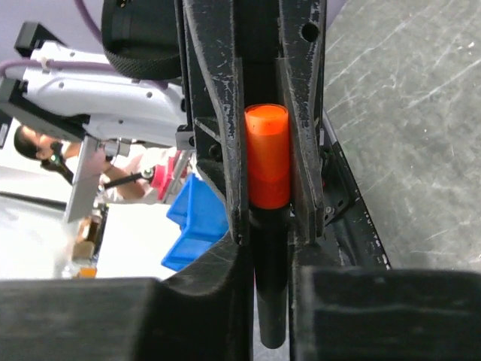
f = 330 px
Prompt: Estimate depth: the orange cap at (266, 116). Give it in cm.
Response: From the viewpoint of this photo, the orange cap at (266, 116) is 10.6 cm away.

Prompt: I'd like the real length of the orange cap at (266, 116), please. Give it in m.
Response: Along its longest axis, the orange cap at (266, 116) measures 0.036 m.

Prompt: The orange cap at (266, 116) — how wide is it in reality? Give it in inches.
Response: The orange cap at (266, 116) is roughly 0.6 in across.

